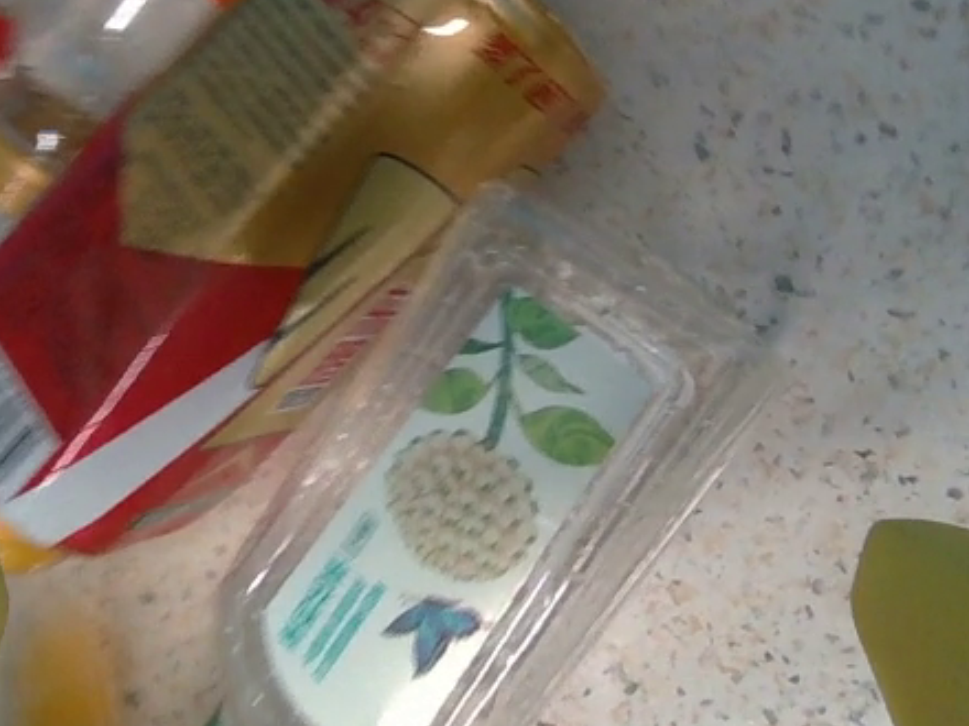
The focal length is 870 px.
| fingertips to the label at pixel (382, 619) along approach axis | 26mm. |
